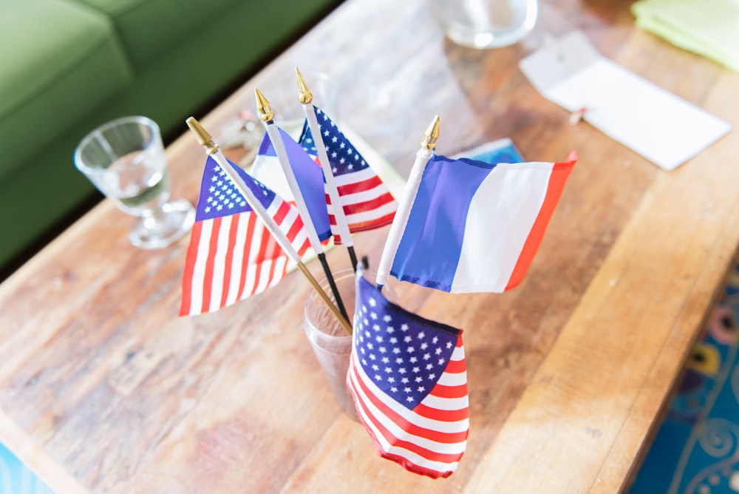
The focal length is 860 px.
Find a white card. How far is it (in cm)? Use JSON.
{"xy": [621, 102], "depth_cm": 91.5}
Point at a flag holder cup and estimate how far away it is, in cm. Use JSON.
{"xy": [335, 334], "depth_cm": 66.0}
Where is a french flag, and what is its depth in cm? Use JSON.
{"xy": [477, 223], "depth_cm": 60.5}
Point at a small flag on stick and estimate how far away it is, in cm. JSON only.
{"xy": [409, 384], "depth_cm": 56.5}
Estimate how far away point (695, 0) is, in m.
1.025
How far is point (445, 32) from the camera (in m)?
1.012
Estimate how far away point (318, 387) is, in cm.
72.6
